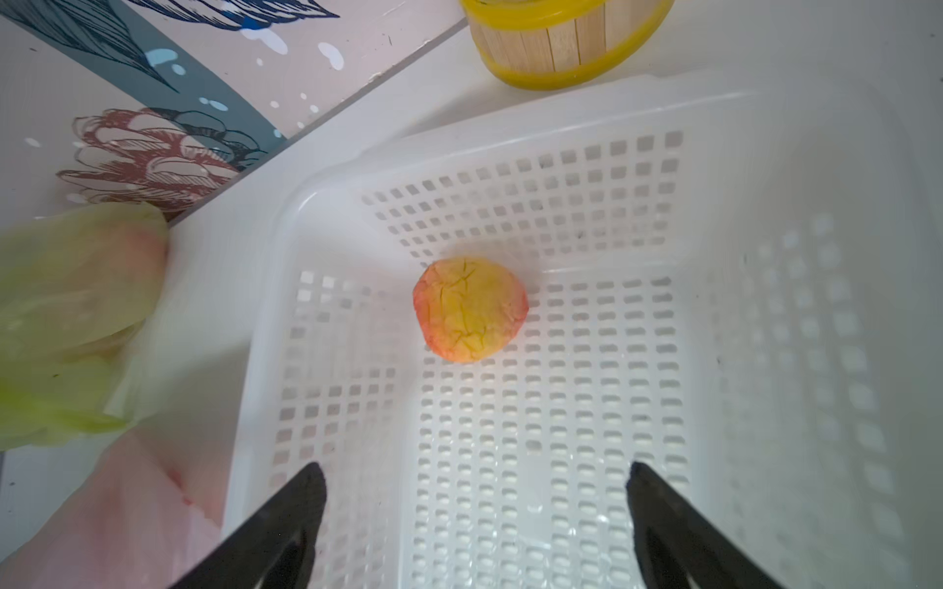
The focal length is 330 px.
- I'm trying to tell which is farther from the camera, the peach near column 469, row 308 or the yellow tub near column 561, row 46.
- The yellow tub
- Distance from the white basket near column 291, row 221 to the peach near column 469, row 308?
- About 4.5 inches
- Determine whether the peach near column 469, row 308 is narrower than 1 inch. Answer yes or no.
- No
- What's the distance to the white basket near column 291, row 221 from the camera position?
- About 7.6 inches
